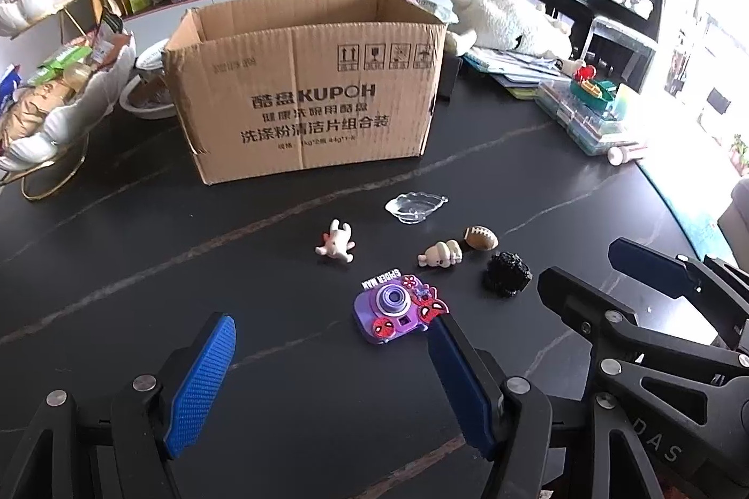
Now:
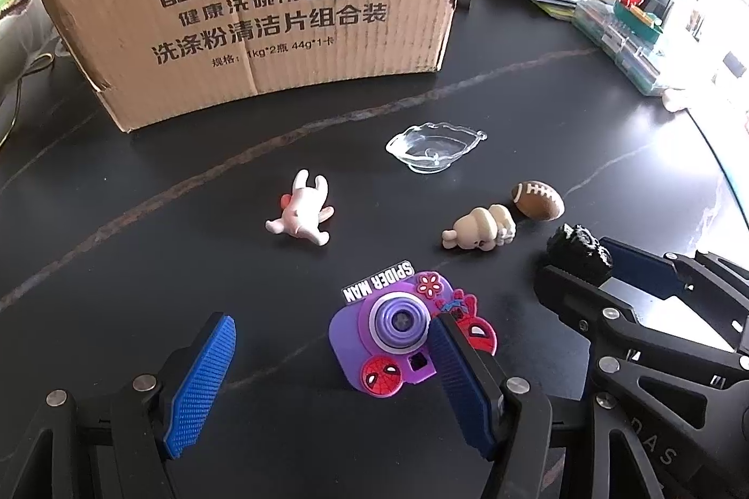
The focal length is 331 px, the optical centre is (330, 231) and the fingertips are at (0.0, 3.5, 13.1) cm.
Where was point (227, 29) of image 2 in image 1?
[291, 127]
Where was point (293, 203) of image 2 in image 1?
[331, 238]
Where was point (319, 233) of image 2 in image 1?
[347, 255]
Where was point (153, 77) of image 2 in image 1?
[237, 151]
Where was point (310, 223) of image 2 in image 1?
[342, 249]
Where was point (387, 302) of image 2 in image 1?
[386, 288]
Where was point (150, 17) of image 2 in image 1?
[243, 112]
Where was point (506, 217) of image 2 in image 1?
[456, 246]
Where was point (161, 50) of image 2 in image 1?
[246, 134]
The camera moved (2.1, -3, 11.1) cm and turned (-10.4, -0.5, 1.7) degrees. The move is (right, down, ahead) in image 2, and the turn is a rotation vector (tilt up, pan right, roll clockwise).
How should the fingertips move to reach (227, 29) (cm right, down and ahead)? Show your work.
Match in image 1: (291, 127)
Lens distortion: too large to triangulate
Depth: about 15.2 cm
Right of the camera: about -5.7 cm
Down from the camera: about -11.1 cm
Offset = (right, down, depth) - fingertips = (-5.7, -11.1, 15.2) - (0.0, 3.5, 13.1) = (-5.7, -14.6, 2.1) cm
Is that point where the fingertips would close? no
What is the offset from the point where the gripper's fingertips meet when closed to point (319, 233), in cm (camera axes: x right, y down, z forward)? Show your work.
Match in image 1: (347, 255)
Lens distortion: small
Without the rotation = (347, 255) rotated by (10.4, 0.5, -1.7) degrees = (350, 194)
Shift in y = 194 - 233 = -39 px
Pixels from centre = 194 - 231 = -37 px
Depth = (focal length * move down - pixels from centre * move ahead) / shift = (331 * (-3) - (-37) * 11.1) / (-39) = (-993 - (-410.7)) / (-39) = -582.3 / (-39) = 14.9 cm
Right of the camera = (x - centre x) * depth / focal length = (319 - 330) * 14.9 / 331 = -0.5 cm
Down from the camera = (y - centre y) * depth / focal length = (233 - 231) * 14.9 / 331 = 0.1 cm
Offset = (right, down, depth) - fingertips = (-0.5, 0.1, 14.9) - (0.0, 3.5, 13.1) = (-0.5, -3.4, 1.8) cm
Is that point where the fingertips would close? no
